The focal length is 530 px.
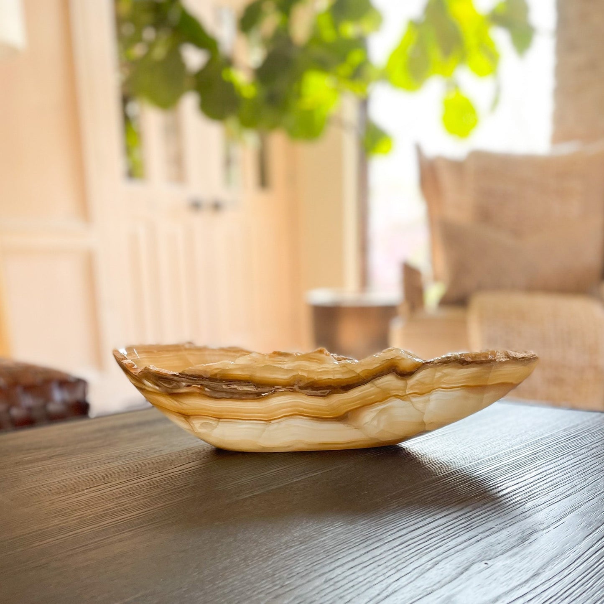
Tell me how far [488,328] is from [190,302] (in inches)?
66.4

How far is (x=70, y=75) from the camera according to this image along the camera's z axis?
6.81 feet

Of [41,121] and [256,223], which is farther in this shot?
[256,223]

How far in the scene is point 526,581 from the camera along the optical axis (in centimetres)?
27

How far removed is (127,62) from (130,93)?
0.68 ft

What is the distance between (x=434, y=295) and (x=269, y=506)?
2.90 metres

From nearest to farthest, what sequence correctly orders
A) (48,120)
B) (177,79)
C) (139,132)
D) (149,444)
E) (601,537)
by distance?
(601,537)
(149,444)
(177,79)
(48,120)
(139,132)

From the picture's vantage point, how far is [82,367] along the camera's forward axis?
217cm

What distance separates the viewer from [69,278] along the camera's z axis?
2105mm

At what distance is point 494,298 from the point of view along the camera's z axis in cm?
141

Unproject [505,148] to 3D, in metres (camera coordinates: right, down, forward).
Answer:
(1.04, -0.79, 2.69)

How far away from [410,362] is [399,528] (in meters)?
0.13

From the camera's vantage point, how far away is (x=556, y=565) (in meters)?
0.29

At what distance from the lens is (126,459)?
1.56ft

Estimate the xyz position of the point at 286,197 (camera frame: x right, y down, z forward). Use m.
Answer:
(-0.10, -0.64, 3.25)

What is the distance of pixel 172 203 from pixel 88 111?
1.88 feet

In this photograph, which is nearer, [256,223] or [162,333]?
[162,333]

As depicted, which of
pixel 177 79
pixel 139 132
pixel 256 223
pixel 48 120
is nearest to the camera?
pixel 177 79

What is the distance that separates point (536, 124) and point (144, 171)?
193 centimetres

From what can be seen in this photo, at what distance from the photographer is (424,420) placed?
433mm

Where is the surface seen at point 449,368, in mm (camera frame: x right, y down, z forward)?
(117, 53, 417)

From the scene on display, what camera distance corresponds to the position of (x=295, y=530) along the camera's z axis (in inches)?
13.1

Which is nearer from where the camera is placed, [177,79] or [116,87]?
[177,79]
